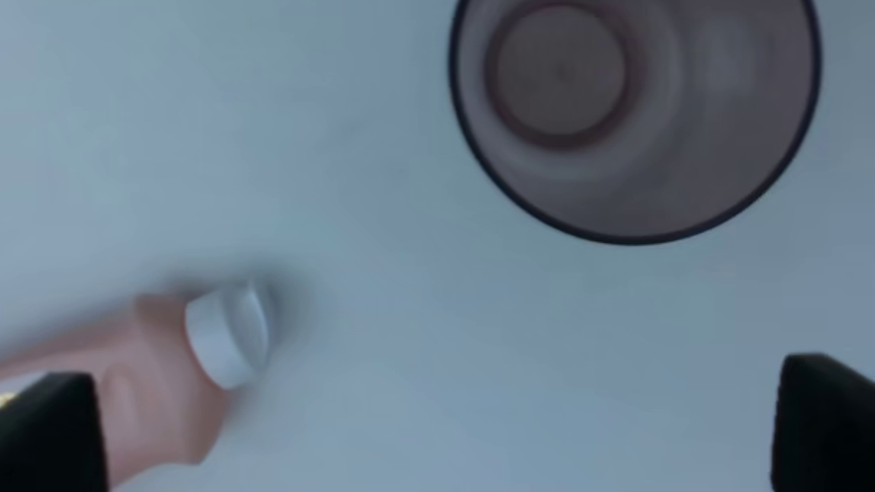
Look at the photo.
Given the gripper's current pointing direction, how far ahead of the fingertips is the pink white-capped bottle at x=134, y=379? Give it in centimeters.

10.7 centimeters

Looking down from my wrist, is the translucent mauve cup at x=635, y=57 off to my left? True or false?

false

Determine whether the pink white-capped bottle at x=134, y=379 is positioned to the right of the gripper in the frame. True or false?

false

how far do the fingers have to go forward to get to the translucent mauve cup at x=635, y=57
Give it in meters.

0.159 meters

